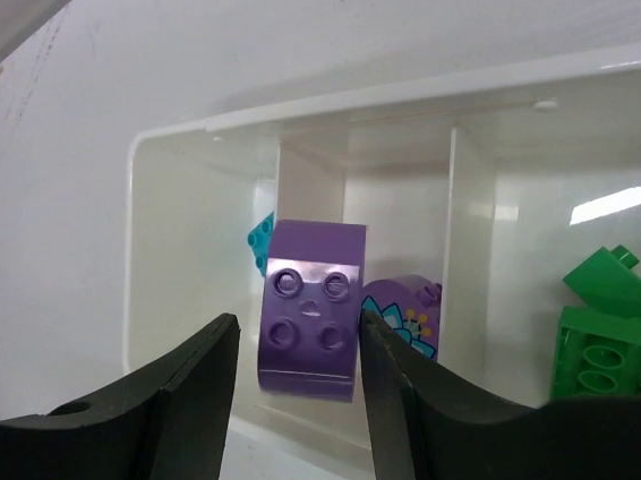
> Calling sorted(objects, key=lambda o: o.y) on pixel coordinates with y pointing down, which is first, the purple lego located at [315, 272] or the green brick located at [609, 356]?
The purple lego.
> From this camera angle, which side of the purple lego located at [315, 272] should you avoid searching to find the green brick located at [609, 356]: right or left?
Left.
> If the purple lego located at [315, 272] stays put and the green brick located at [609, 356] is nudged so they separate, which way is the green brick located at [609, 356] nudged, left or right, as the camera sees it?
Right.
